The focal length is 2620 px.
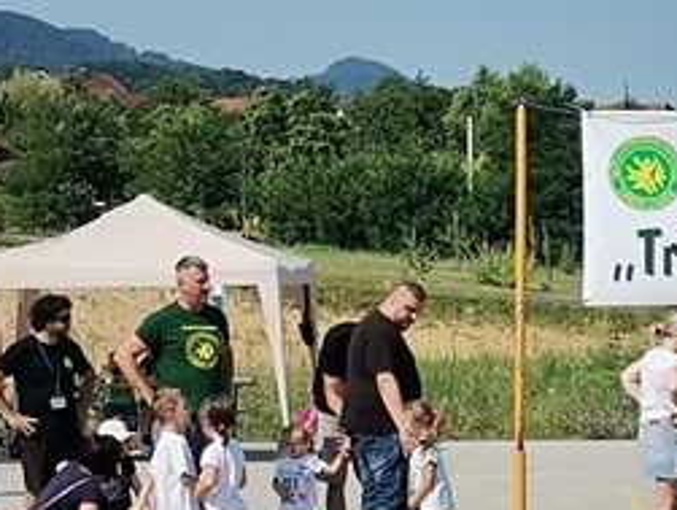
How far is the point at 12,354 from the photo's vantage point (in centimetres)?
1623

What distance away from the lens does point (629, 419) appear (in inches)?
1450

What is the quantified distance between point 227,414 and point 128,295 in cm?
4811

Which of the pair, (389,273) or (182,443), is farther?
(389,273)

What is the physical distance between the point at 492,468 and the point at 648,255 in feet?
47.2

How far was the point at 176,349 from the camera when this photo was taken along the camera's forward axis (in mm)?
16456

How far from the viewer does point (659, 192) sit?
15011 millimetres

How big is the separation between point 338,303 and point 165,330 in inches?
1843

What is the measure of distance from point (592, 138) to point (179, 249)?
15.7 metres

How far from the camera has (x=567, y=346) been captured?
58.2 meters

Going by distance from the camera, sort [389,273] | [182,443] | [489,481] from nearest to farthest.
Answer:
1. [182,443]
2. [489,481]
3. [389,273]

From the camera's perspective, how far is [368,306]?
208 feet

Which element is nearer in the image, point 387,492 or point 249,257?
point 387,492

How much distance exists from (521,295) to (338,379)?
2565mm

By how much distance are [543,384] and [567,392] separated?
162cm

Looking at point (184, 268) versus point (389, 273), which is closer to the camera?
point (184, 268)

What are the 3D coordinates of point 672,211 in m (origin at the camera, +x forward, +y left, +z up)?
(14.97, -1.91, 0.25)

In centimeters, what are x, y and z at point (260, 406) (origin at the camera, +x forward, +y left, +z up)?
(3993, 119, -230)

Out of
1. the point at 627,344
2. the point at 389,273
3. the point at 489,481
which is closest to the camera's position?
the point at 489,481

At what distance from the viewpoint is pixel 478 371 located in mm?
43592

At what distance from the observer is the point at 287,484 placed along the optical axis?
17.1 meters

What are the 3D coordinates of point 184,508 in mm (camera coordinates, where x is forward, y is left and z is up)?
(15122, 884, -1459)

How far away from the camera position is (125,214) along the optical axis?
30429 millimetres
